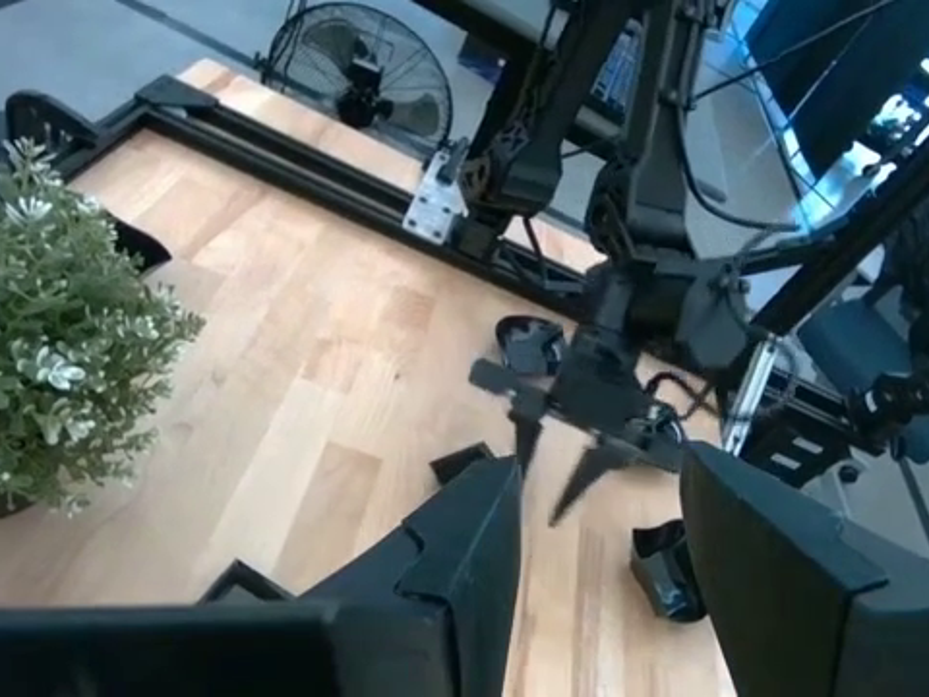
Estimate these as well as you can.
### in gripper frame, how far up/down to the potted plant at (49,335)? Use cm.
down: 3.5

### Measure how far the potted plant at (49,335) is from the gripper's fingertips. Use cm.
29.8

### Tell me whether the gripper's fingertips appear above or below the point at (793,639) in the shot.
above

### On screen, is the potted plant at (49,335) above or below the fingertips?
above

